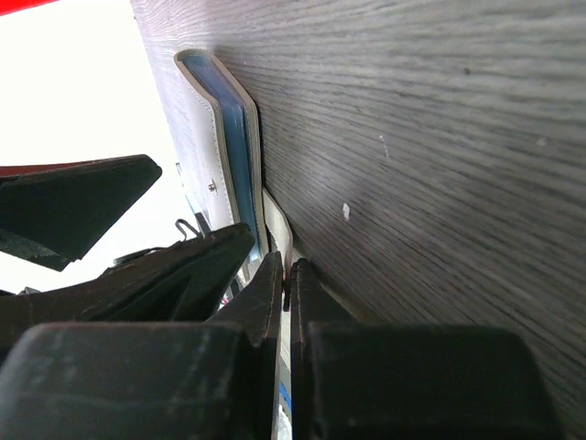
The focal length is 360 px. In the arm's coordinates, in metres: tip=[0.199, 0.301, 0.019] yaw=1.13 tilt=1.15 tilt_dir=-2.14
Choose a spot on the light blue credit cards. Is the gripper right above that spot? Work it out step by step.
Light blue credit cards: pixel (233, 128)
Where the gripper would land: (287, 263)
Error right in the image ~ -0.037 m
Error up in the image ~ 0.044 m
Image right, in the arm's axes = (cos(yaw), sin(yaw)) = (cos(1.13), sin(1.13)) = (0.427, 0.904)
Image up, in the arm's axes = (-sin(yaw), cos(yaw)) = (-0.904, 0.427)
Move = error right * image right + error up * image up = -0.037 * (0.427, 0.904) + 0.044 * (-0.904, 0.427) = (-0.056, -0.015) m
New position = tip + move = (0.199, 0.301) + (-0.056, -0.015) = (0.143, 0.286) m
Distance to move = sqrt((-0.056)**2 + (-0.015)**2) = 0.058 m
Lined up (within 0.02 m)? 0.058 >= 0.02, so no
